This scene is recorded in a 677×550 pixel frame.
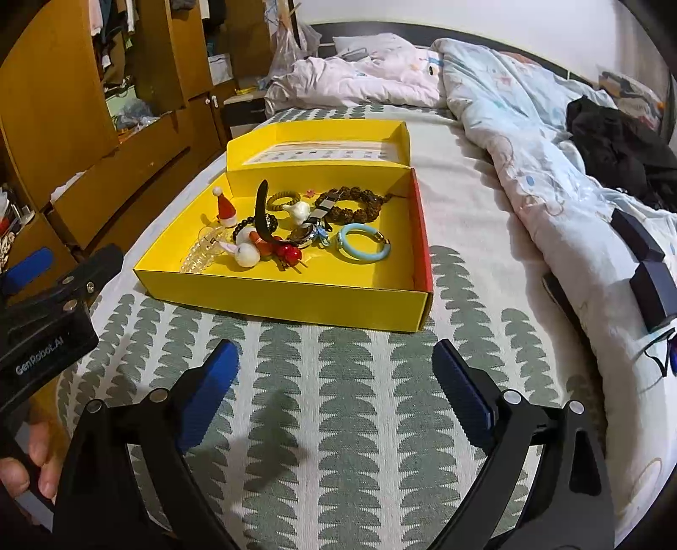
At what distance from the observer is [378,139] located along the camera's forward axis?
1.858ft

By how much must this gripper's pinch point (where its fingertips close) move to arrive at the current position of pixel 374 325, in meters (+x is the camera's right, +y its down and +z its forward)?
(0.035, 0.011, 0.101)

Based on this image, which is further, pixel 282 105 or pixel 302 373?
pixel 282 105

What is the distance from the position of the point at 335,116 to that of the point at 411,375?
774mm

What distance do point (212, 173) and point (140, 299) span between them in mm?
363

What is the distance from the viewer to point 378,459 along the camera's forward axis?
0.548ft

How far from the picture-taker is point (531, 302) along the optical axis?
0.838ft

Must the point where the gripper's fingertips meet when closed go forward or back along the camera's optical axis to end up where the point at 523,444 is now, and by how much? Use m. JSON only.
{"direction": "back", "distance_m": 0.083}

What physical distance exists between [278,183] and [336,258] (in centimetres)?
20.8

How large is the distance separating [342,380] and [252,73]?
2011mm

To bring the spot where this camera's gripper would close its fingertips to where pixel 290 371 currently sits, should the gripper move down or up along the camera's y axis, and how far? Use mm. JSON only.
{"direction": "down", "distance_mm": 54}

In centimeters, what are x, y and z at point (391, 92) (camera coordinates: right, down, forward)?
(20.3, -64.0, 75.8)

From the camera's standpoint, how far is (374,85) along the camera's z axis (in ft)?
2.476

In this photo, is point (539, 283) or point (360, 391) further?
point (539, 283)

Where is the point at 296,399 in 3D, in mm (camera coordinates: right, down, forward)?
(-33, 111, 208)

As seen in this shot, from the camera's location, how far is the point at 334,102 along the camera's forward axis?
0.789m

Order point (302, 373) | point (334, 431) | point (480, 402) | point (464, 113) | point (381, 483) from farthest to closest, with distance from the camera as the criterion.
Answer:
point (464, 113) → point (302, 373) → point (334, 431) → point (381, 483) → point (480, 402)

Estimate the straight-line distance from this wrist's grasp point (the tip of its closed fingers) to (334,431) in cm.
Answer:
11.1

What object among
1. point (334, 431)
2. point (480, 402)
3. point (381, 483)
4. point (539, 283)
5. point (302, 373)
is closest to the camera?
point (480, 402)

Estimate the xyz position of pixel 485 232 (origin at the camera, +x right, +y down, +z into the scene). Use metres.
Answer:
(0.218, -0.057, 0.332)

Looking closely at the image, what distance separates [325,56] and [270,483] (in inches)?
69.89

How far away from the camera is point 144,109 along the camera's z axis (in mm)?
860

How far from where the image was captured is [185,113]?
94.8cm

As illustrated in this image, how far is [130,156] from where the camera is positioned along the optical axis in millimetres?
726

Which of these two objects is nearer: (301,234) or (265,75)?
(301,234)

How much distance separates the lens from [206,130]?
1.348 metres

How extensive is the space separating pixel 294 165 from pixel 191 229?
7.60 inches
